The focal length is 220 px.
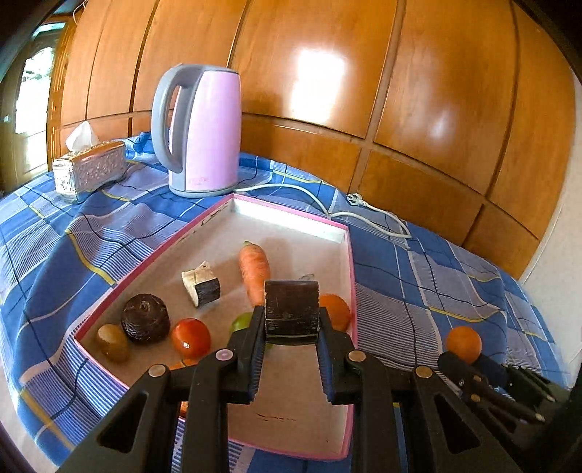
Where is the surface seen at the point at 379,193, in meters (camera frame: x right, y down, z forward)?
(0.225, -0.150, 0.513)

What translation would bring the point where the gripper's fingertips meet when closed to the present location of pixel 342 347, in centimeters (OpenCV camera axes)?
(2.2, 0.4, -4.6)

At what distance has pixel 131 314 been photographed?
5.06 inches

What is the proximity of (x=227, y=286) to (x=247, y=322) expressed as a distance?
0.233 feet

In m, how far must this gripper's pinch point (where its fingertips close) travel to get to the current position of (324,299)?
0.053

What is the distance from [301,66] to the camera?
388mm

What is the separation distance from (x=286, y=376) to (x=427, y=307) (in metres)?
0.227

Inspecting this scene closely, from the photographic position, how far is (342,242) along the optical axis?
1.020ft

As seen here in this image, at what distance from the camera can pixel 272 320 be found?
98mm

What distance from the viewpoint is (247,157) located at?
0.510m

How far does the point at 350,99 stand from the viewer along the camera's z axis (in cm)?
41.2

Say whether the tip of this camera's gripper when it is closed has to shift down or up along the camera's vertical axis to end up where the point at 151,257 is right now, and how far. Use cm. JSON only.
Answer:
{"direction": "up", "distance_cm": 3.1}

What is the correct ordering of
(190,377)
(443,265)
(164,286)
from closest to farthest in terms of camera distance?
(190,377) < (164,286) < (443,265)

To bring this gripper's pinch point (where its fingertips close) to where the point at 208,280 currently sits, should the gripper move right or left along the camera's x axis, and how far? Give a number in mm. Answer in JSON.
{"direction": "left", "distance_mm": 65}

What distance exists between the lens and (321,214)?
0.369 metres

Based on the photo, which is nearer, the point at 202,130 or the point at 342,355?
the point at 342,355

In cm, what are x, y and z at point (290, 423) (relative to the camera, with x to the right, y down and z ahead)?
(0.1, 11.2, 11.6)

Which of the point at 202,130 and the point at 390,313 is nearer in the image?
the point at 390,313

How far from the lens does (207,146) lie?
0.323 meters

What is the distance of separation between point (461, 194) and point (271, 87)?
55.6cm

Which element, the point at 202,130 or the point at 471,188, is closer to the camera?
the point at 202,130

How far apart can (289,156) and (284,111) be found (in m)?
0.118

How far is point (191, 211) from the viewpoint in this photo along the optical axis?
0.320 m

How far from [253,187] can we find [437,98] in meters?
0.496

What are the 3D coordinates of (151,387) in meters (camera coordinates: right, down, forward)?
(-0.046, 0.045, 0.054)

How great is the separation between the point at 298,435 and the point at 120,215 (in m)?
0.369

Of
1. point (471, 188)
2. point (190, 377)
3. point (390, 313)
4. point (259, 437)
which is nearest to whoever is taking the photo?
point (190, 377)
